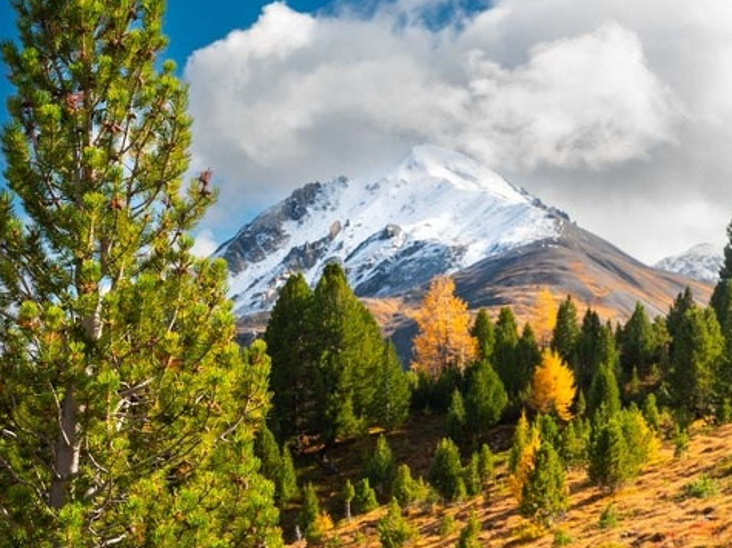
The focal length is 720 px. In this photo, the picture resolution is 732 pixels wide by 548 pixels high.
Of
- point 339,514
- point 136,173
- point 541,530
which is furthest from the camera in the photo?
point 339,514

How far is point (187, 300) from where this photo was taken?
23.8 ft

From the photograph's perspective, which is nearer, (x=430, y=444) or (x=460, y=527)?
(x=460, y=527)

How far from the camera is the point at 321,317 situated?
5869cm

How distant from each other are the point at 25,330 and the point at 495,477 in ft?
153

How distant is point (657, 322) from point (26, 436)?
75.9m

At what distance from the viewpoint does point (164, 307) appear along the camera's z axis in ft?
23.3

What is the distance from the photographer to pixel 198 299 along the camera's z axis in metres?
7.37

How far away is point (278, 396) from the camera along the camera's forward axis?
5607cm

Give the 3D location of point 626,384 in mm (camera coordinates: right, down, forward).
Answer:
(22262, 9935, 64789)

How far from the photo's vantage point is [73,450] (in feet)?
21.8

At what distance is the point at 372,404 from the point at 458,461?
1555cm

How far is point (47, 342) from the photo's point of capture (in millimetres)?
6487

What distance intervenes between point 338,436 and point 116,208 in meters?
51.7

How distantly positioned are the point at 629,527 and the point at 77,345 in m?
27.2

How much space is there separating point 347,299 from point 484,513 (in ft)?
78.5

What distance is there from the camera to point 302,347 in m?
58.1

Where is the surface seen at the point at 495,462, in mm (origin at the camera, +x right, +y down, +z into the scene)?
(9274, 14016, 52738)

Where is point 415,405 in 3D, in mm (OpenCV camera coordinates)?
(4324, 12443, 66542)

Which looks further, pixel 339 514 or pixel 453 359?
pixel 453 359

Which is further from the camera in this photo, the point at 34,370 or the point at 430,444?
the point at 430,444

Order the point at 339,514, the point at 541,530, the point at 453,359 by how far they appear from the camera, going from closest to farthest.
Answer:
the point at 541,530 → the point at 339,514 → the point at 453,359

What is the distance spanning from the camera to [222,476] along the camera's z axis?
7012 mm
